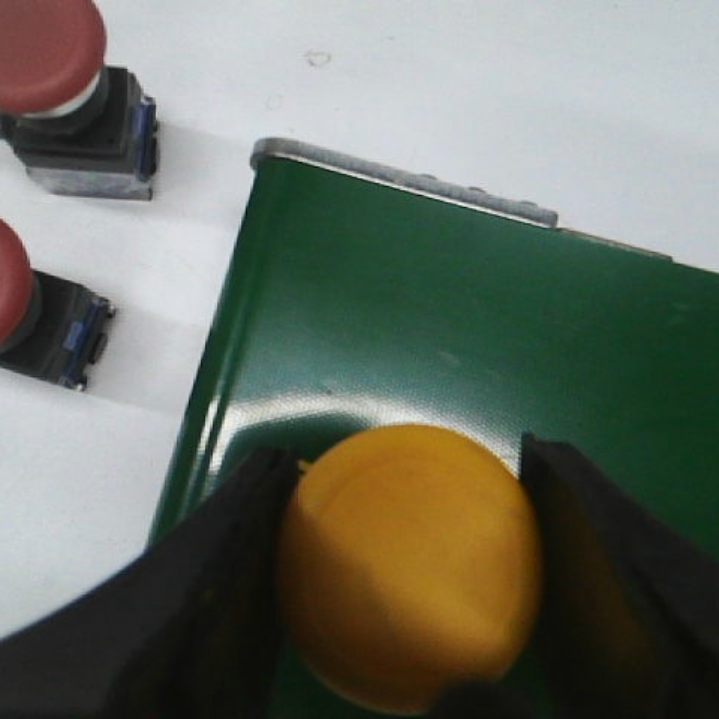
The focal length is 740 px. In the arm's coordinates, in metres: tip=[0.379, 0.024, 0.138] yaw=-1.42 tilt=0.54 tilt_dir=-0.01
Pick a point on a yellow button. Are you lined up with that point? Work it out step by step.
Yellow button: at (409, 550)
Where the gripper would land: (403, 538)
Gap right in the image ≈ -0.001 m
Gap up in the image ≈ -0.001 m
Image right, in the arm's axes = (cos(yaw), sin(yaw)) = (cos(-1.42), sin(-1.42)) = (0.150, -0.989)
Image up, in the arm's axes = (-sin(yaw), cos(yaw)) = (0.989, 0.150)
Move = gap right × image right + gap up × image up = -0.001 × (0.150, -0.989) + (-0.001) × (0.989, 0.150) = (-0.001, 0.001) m
New position = tip + move = (0.379, 0.024) + (-0.001, 0.001) = (0.378, 0.025) m
Distance to move = √((-0.001)² + 0.001²) = 0.001 m
Lined up (within 0.02 m)? 0.001 < 0.02, so yes
